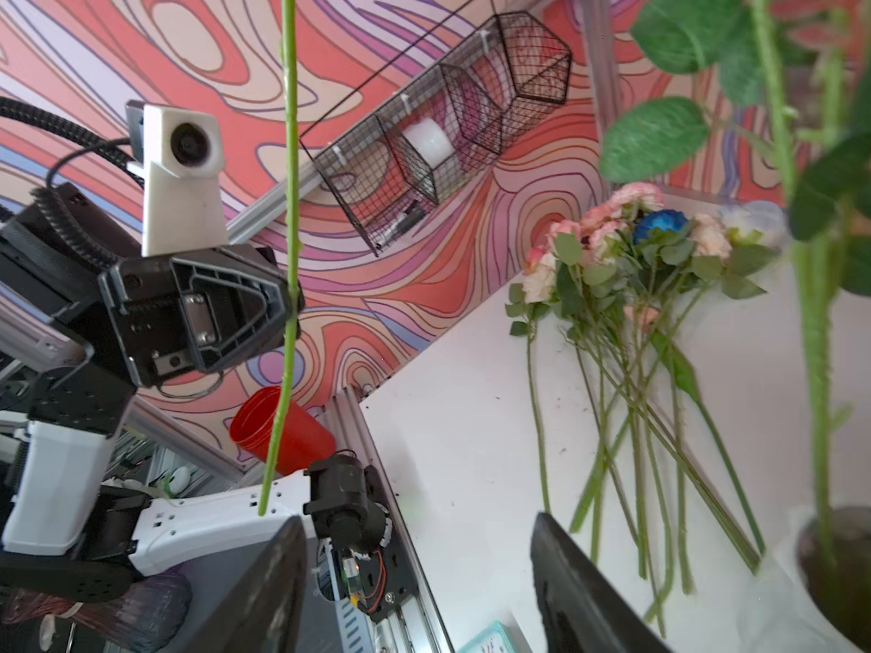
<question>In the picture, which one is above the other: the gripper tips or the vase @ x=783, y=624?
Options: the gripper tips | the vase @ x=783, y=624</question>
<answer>the gripper tips</answer>
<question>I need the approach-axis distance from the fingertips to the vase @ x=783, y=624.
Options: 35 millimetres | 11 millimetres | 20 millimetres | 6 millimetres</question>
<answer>35 millimetres</answer>
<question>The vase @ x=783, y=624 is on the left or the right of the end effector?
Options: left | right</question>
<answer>right</answer>
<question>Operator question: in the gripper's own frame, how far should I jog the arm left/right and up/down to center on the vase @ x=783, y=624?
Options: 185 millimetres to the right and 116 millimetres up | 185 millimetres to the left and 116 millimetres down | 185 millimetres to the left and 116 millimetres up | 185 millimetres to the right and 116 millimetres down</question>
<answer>185 millimetres to the right and 116 millimetres down</answer>
